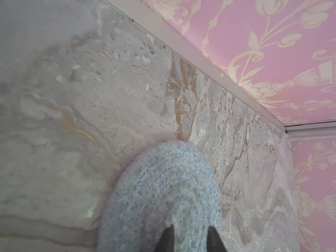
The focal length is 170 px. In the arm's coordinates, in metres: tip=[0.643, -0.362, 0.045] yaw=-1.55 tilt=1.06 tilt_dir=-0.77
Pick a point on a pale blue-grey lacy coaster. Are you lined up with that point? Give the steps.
Pale blue-grey lacy coaster: pixel (159, 196)
Where the gripper would land if lowered straight down: (159, 228)
Error right in the image: about -0.005 m
Error up in the image: about 0.018 m
Image right, in the arm's axes = (cos(yaw), sin(yaw)) = (cos(-1.55), sin(-1.55)) = (0.021, -1.000)
Image up, in the arm's axes = (-sin(yaw), cos(yaw)) = (1.000, 0.021)
Move = error right * image right + error up * image up = -0.005 * (0.021, -1.000) + 0.018 * (1.000, 0.021) = (0.018, 0.005) m
New position = tip + move = (0.643, -0.362) + (0.018, 0.005) = (0.661, -0.357) m
Distance to move = sqrt(0.018^2 + 0.005^2) = 0.019 m
Lined up (within 0.02 m)? 0.019 < 0.02, so yes
